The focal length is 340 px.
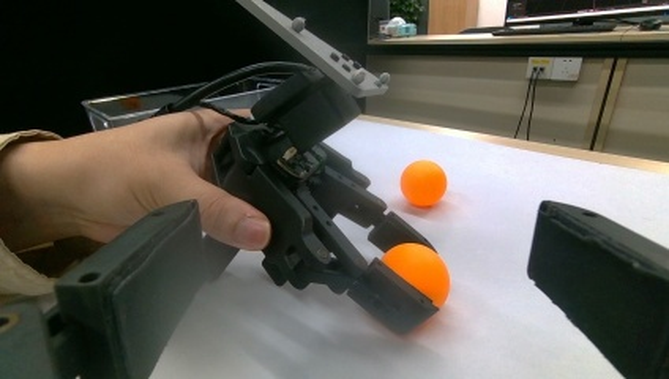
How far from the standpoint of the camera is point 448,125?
171.8 centimetres

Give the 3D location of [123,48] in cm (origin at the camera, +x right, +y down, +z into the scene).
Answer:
(-40.8, -27.4, 66.1)

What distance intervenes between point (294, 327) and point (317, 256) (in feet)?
0.223

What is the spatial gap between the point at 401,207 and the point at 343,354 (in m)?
0.159

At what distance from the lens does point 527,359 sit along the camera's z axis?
16.4 cm

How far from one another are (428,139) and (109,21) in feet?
2.045

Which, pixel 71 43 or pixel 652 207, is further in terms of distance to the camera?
pixel 71 43

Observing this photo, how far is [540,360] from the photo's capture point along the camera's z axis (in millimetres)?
162

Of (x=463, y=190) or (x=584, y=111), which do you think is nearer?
(x=463, y=190)

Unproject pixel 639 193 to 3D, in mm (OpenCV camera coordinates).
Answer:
(270, 4, 301)

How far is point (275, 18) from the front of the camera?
14.8 cm

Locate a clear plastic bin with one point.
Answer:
[117,111]

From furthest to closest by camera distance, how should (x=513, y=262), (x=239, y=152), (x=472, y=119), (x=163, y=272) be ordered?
(x=472, y=119)
(x=513, y=262)
(x=239, y=152)
(x=163, y=272)

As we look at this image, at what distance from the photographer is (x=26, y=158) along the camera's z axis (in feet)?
0.554

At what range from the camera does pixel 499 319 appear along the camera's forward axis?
18.6cm

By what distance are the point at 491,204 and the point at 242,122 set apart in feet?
0.751

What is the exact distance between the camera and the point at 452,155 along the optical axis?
41.0 cm

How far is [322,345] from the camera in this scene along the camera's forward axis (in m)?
0.178
